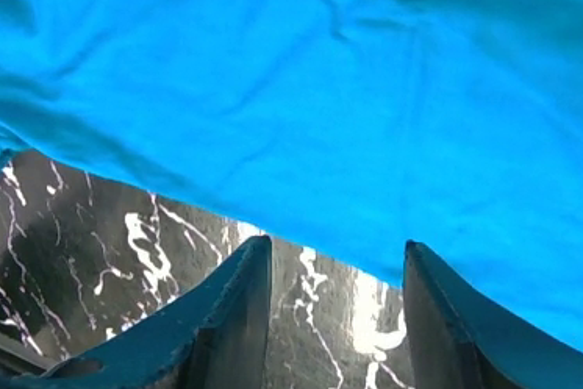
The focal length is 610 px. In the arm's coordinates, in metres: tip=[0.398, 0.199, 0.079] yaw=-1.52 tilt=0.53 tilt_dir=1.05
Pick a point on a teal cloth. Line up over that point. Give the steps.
Teal cloth: pixel (510, 30)
Going straight down, the gripper lands at: (424, 130)
Error right in the picture: about 0.023 m
Error up in the picture: about 0.038 m
Picture right, in the arm's axes = (cos(yaw), sin(yaw)) = (cos(-1.52), sin(-1.52)) = (0.051, -0.999)
Picture up, in the arm's axes = (-sin(yaw), cos(yaw)) = (0.999, 0.051)
Move = error right * picture right + error up * picture up = 0.023 * (0.051, -0.999) + 0.038 * (0.999, 0.051) = (0.039, -0.021) m
Goal = tip + move = (0.398, 0.199) + (0.039, -0.021) = (0.437, 0.178) m
Length of the move = sqrt(0.039^2 + (-0.021)^2) = 0.044 m
Lined up before the move (within 0.02 m)? 0.044 >= 0.02, so no
